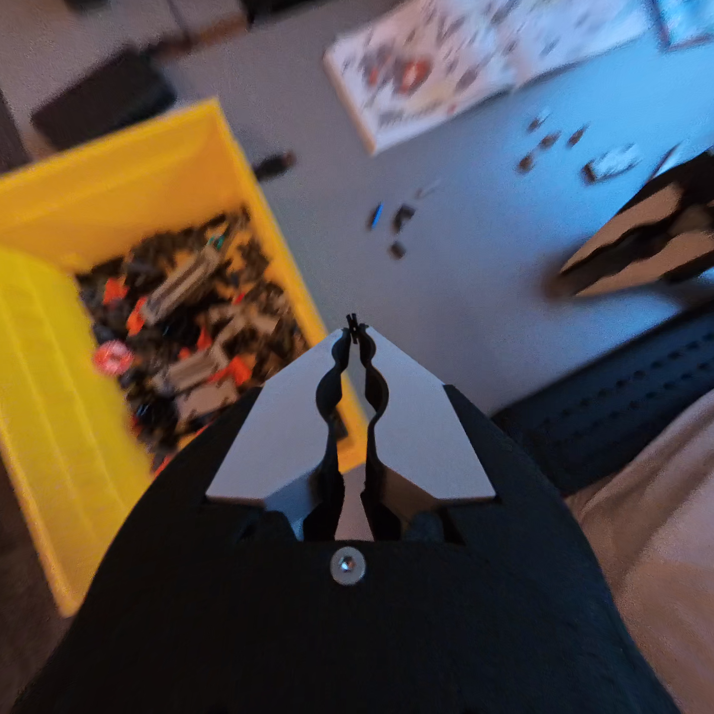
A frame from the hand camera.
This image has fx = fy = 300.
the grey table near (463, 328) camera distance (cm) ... 31.9
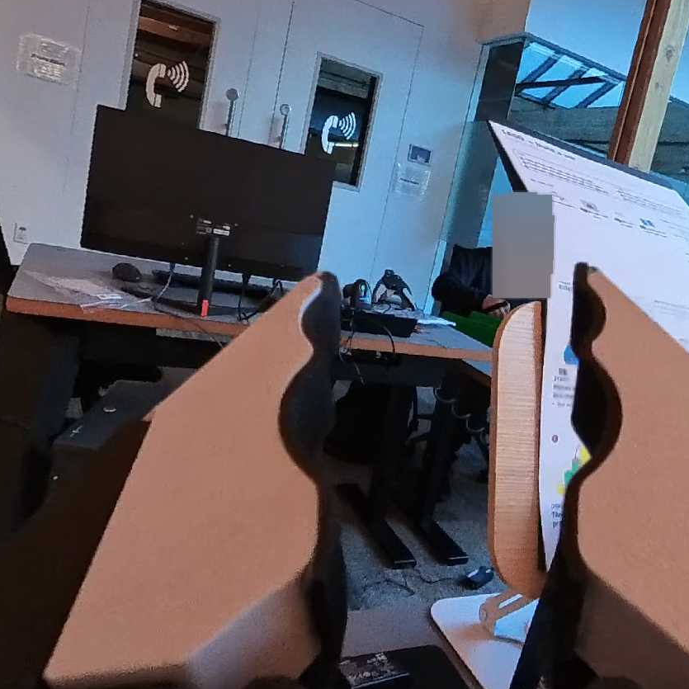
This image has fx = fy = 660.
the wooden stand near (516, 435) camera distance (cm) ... 50.7
